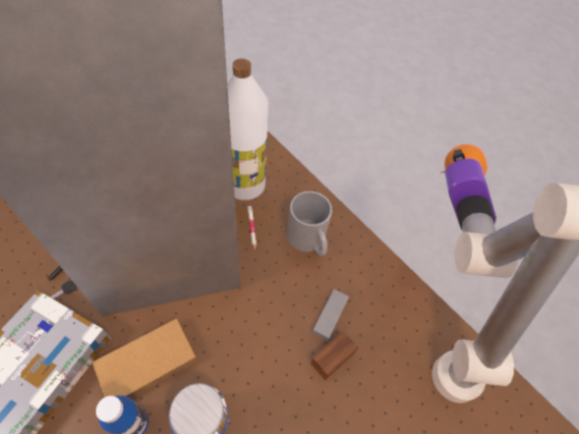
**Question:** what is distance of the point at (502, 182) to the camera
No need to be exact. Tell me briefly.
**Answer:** It's roughly 2062 mm from the lens.

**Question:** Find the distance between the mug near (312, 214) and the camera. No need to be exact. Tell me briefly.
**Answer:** It's roughly 873 mm from the lens.

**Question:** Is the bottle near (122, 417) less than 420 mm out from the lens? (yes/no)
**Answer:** No.

